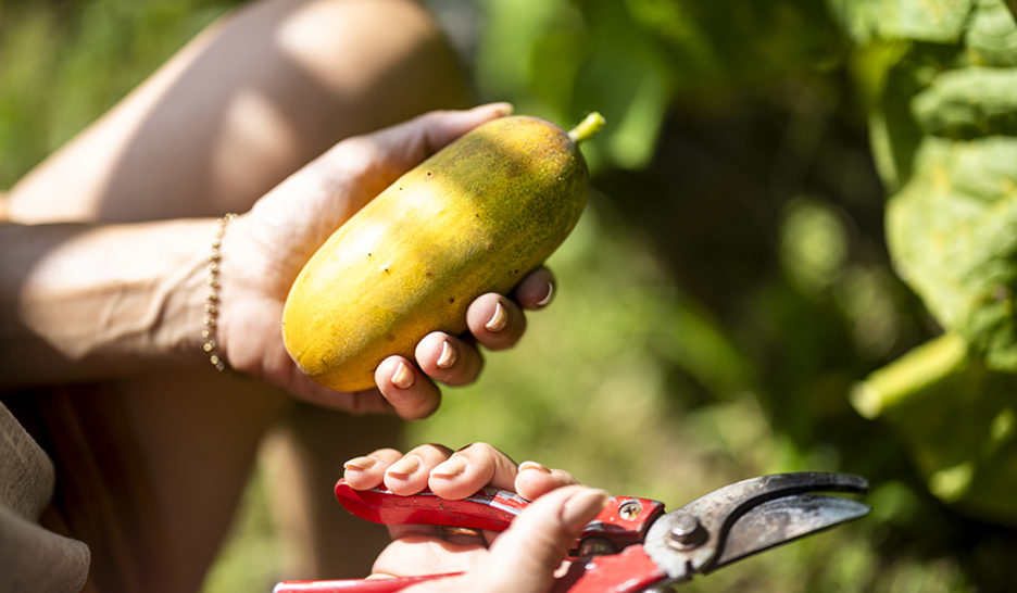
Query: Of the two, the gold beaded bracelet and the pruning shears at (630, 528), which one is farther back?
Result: the gold beaded bracelet
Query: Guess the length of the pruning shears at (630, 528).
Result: Approximately 7.4 inches.
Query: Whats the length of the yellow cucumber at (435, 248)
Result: I'd say 5.5 inches.
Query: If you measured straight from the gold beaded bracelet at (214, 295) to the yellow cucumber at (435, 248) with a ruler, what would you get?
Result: About 4.0 inches apart.
